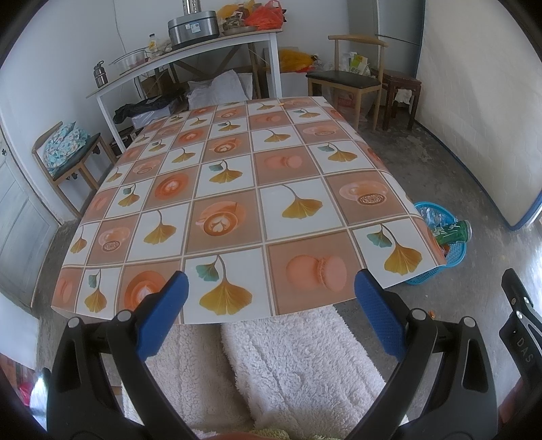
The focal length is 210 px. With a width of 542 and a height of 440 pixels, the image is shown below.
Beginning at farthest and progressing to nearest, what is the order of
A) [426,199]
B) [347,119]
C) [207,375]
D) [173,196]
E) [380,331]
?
[347,119] → [426,199] → [173,196] → [207,375] → [380,331]

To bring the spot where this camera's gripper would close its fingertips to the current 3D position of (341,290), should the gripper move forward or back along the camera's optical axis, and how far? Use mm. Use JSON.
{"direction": "forward", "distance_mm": 56}

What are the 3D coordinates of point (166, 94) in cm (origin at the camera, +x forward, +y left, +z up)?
(115.4, 75.6, 87.2)

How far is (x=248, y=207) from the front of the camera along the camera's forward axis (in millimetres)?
276

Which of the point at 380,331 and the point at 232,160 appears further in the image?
the point at 232,160

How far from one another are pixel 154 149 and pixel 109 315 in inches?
16.53

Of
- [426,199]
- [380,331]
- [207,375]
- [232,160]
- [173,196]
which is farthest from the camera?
[426,199]

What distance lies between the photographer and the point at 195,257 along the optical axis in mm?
229

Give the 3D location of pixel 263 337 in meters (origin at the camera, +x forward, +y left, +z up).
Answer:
(0.200, 0.010, -0.133)

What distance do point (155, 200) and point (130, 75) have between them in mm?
1061

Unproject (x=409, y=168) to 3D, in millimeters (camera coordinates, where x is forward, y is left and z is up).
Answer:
(1032, -821, 292)

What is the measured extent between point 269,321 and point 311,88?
137.7cm

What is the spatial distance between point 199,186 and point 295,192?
156 millimetres

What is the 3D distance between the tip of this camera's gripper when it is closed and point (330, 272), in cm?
9.4

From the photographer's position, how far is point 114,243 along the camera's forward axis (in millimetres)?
256

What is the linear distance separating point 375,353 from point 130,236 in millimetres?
709

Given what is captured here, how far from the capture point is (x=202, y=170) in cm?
35.2

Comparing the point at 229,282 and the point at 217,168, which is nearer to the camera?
the point at 229,282

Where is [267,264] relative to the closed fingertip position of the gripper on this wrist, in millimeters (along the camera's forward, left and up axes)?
(84, 5, -15)

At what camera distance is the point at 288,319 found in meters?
0.207

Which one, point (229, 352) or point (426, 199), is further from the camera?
point (426, 199)

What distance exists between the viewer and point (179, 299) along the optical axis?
0.095 metres

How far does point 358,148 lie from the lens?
1.140 feet

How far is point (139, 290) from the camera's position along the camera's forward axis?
20.3 cm

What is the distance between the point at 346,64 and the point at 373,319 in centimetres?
235.8

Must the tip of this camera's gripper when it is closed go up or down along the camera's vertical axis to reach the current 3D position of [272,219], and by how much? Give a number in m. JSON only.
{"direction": "up", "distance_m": 0.031}

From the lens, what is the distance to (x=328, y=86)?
133.7 cm
